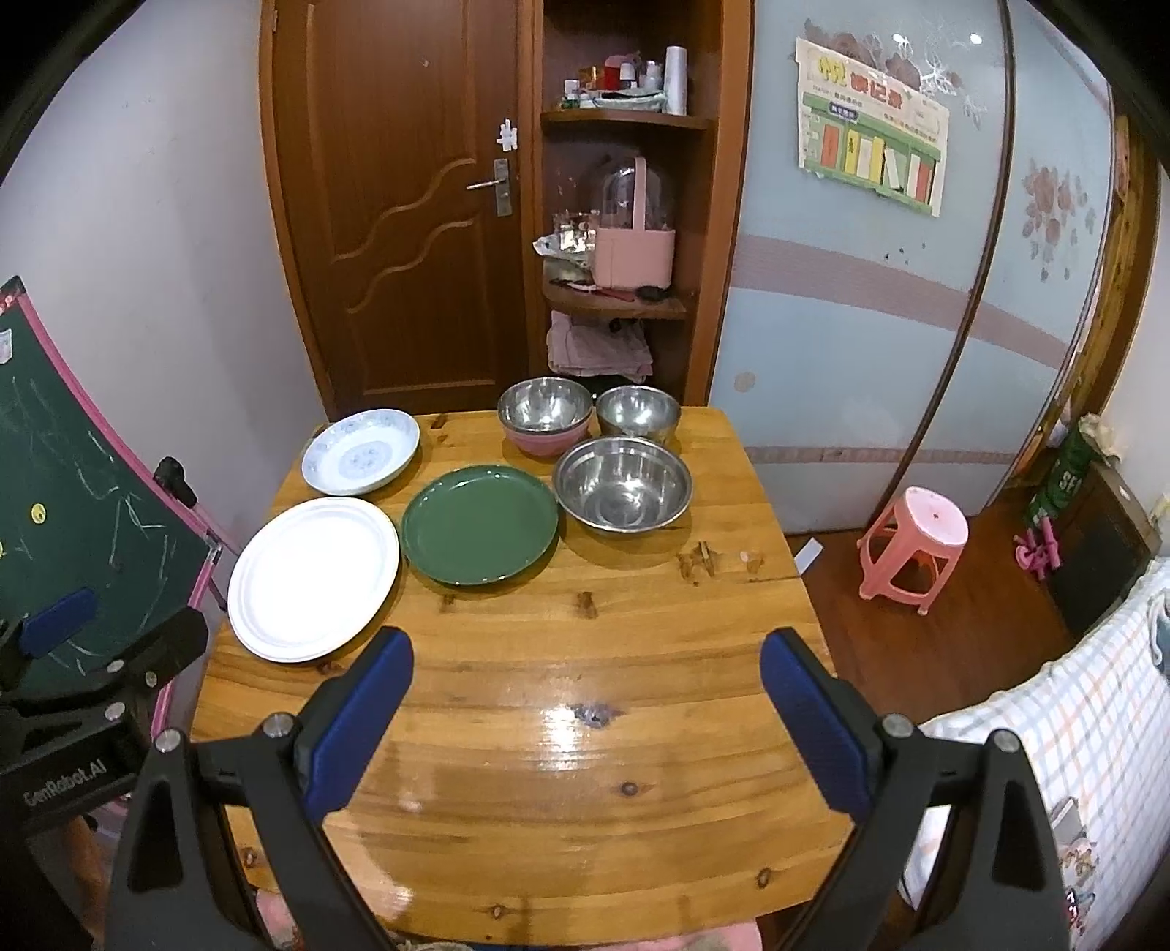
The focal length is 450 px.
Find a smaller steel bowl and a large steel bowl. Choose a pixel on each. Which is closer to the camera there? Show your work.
Smaller steel bowl: pixel (638, 412), depth ≈ 58.2 cm
Large steel bowl: pixel (624, 483), depth ≈ 52.1 cm
Compare the depths: 52.1 < 58.2
Closer to the camera: large steel bowl
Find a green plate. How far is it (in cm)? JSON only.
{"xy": [481, 525], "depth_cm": 48.3}
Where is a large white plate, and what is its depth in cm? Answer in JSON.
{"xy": [315, 579], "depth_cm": 42.8}
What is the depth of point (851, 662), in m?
1.03
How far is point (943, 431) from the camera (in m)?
1.06
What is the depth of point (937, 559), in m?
1.15
